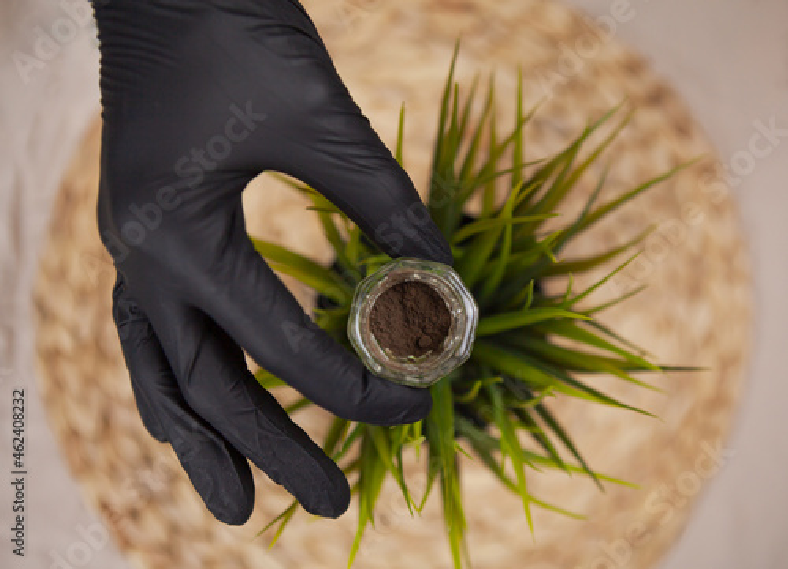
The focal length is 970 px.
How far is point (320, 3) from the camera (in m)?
0.42
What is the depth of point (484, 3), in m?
0.43
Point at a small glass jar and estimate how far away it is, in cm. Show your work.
Position in the image: (432, 358)
Edge pixels: (358, 353), (468, 292)
Size in the image = √((468 − 358)² + (353 − 292)²) = 126 px
Physical size ≈ 4.3 cm
Distance = focal length × physical size ÷ size in the image = 970 × 4.3 ÷ 126 = 33.1 cm
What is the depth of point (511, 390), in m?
0.38
